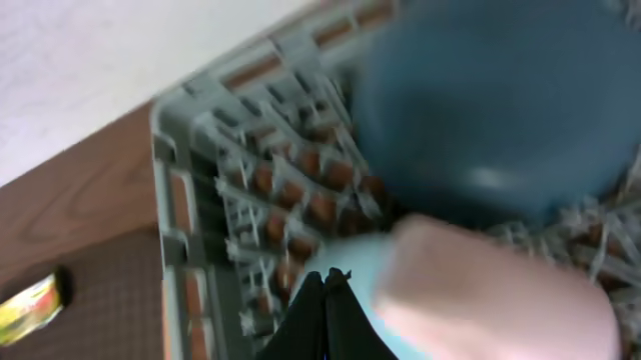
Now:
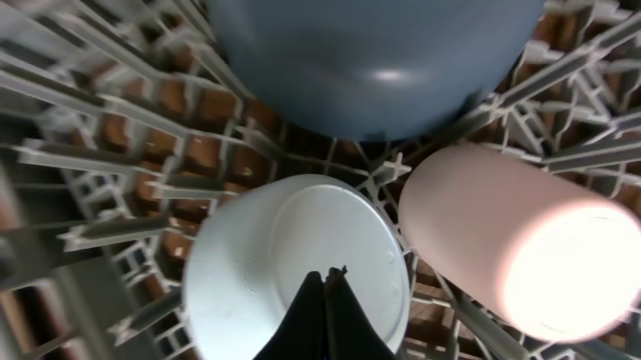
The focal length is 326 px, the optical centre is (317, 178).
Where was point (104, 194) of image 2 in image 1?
[246, 220]
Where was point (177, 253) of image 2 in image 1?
[285, 280]
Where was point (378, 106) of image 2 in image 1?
[469, 195]
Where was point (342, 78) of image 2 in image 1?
[442, 169]
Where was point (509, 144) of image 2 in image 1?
[609, 252]
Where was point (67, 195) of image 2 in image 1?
[223, 215]
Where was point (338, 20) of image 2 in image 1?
[446, 128]
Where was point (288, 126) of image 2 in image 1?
[394, 197]
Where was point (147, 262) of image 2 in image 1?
[263, 280]
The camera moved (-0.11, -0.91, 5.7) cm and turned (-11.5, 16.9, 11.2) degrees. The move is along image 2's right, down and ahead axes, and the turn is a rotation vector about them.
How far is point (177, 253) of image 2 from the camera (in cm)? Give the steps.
In image 1: (285, 280)
Lens distortion: small
Corrected for the turn = (285, 280) rotated by (11.5, -16.9, -11.2) degrees = (201, 230)
Shift in x = 201 - 177 = 24 px
Pixels from centre = 201 - 317 = -116 px
Depth = (focal length * move right - pixels from centre * move ahead) / shift = (326 * (-0.11) - (-116) * 5.7) / 24 = (-35.86 - (-661.2)) / 24 = 625.34 / 24 = 26.1 cm
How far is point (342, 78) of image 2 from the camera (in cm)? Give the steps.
In image 1: (442, 169)
Lens distortion: small
Corrected for the turn = (442, 169) rotated by (11.5, -16.9, -11.2) degrees = (332, 91)
Shift in y = 91 - 78 = 13 px
Pixels from centre = 91 - 178 = -87 px
Depth = (focal length * move down - pixels from centre * move ahead) / shift = (326 * (-0.91) - (-87) * 5.7) / 13 = (-296.66 - (-495.9)) / 13 = 199.24 / 13 = 15.3 cm
